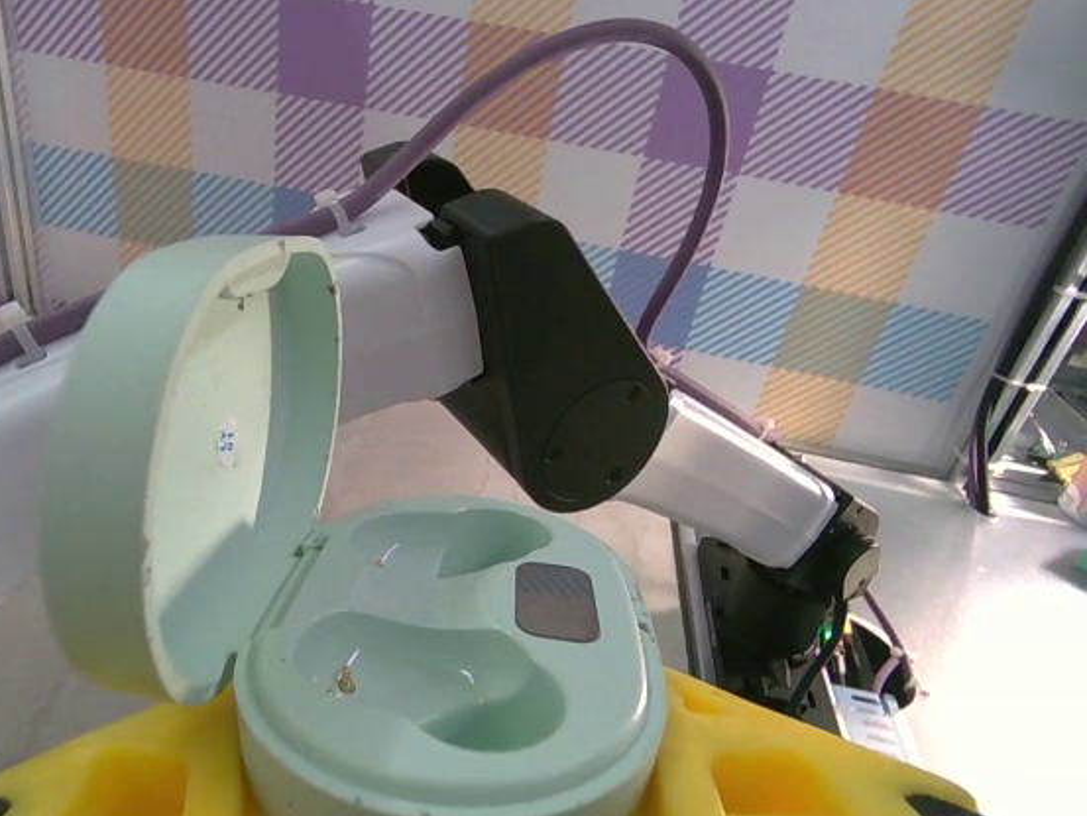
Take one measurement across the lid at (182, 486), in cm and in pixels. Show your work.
Actual size ≈ 4.1 cm
Edges: (146, 693), (226, 238)
Size in the image = √((226 − 146)² + (693 − 238)²) = 462 px
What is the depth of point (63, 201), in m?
0.83
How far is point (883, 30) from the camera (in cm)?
62.2
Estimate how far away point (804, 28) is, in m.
0.63
